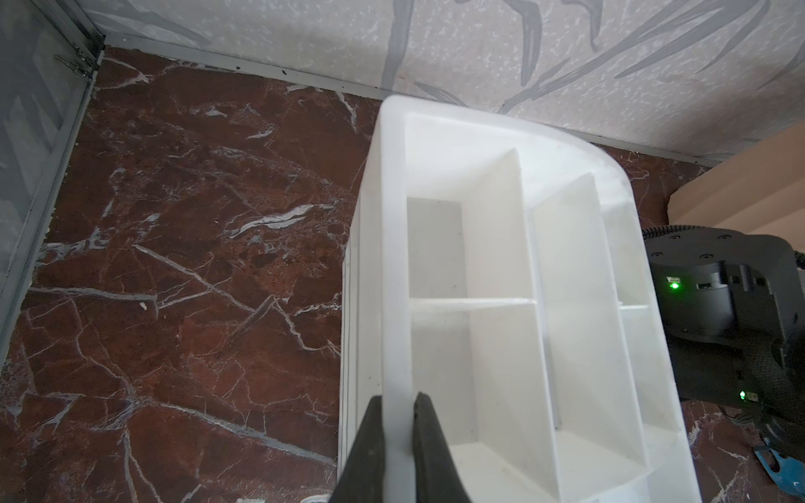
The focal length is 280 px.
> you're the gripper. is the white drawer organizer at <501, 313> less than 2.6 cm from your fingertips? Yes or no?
no
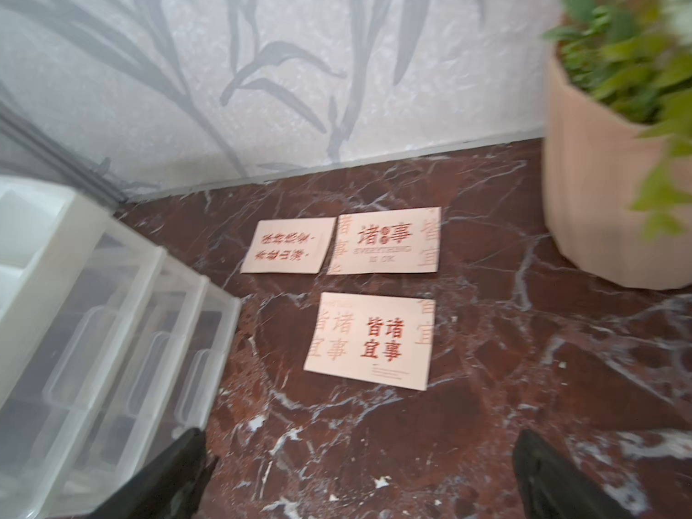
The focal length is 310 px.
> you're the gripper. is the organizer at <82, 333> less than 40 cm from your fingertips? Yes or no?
yes
